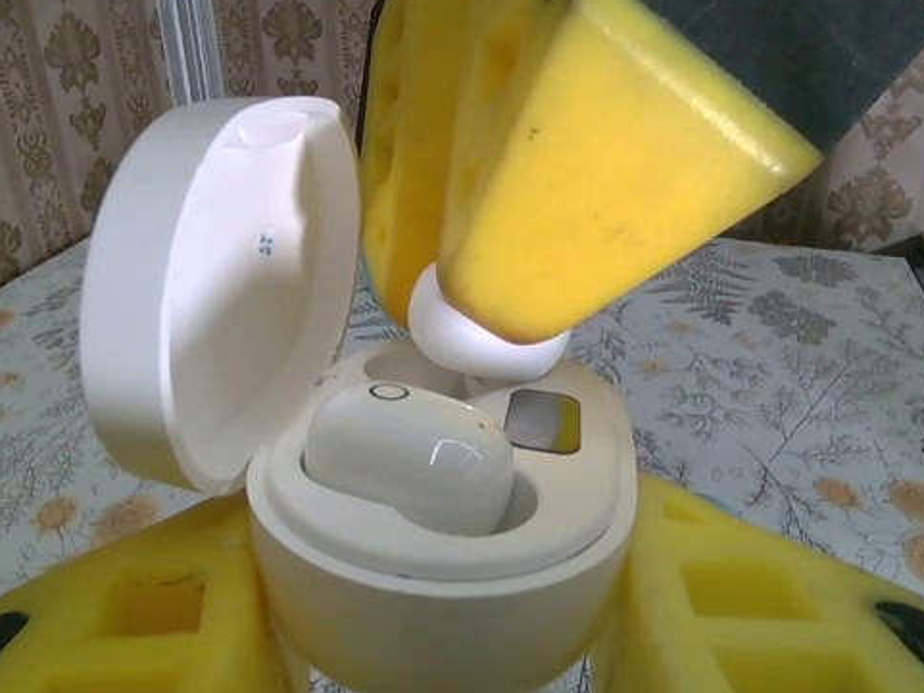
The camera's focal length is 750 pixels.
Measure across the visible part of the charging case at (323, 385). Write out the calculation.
Physical size ≈ 5.8 cm
Edges: (115, 173), (583, 650)
Apparent size = √((583 - 115)² + (650 - 173)²) = 668 px
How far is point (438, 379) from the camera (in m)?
0.097
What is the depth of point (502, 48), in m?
0.085
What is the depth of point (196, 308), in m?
0.076
